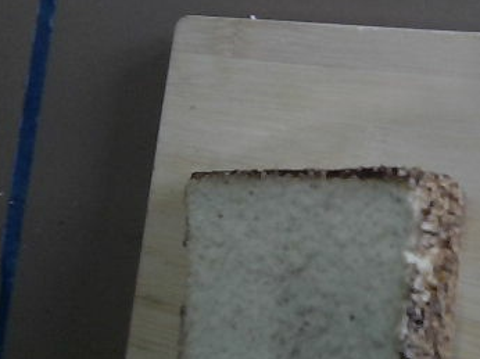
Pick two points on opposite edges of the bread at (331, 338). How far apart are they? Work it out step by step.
Actual size ≈ 7.8 cm
Edges: (182, 331), (448, 345)
Size in the image = √((448 - 182)² + (345 - 331)²) = 266 px
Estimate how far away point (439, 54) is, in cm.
22.1
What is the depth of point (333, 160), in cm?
23.0
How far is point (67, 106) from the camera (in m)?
0.285
